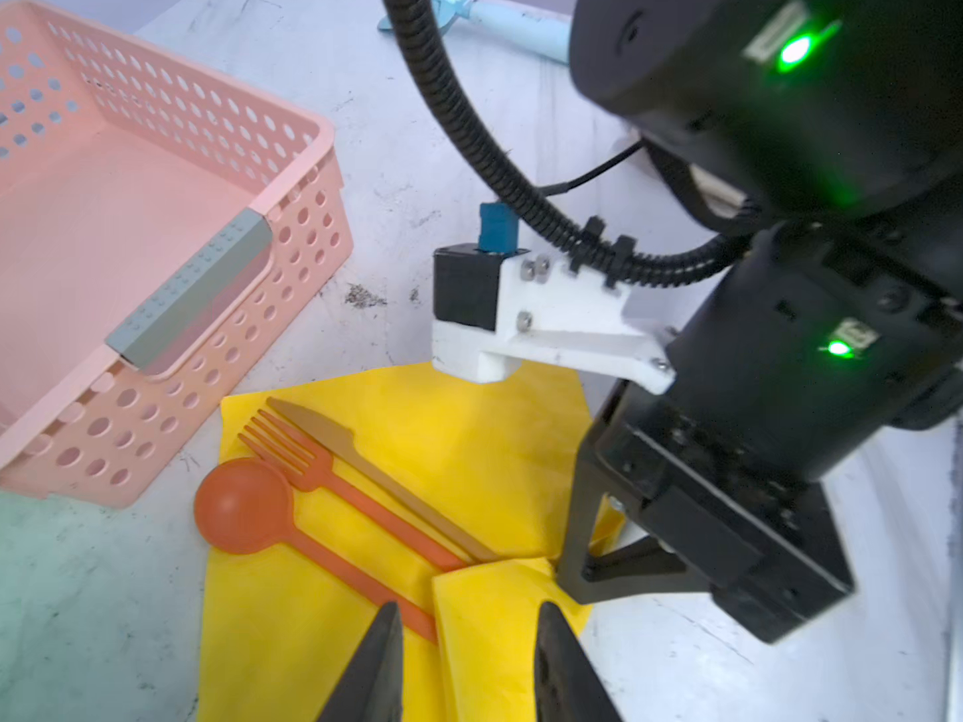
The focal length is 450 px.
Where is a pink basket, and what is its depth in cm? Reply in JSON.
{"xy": [34, 220], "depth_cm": 32.2}
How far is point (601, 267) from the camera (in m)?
0.149
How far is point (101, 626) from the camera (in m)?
0.206
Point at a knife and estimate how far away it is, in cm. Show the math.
Location: (312, 422)
Edge pixels: (288, 402), (497, 559)
Apparent size = sqrt((497 - 288)^2 + (559 - 402)^2) = 261 px
True size ≈ 13.7 cm
Depth = focal length * true size / apparent size = 450 * 13.7 / 261 = 23.6 cm
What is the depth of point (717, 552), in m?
0.114
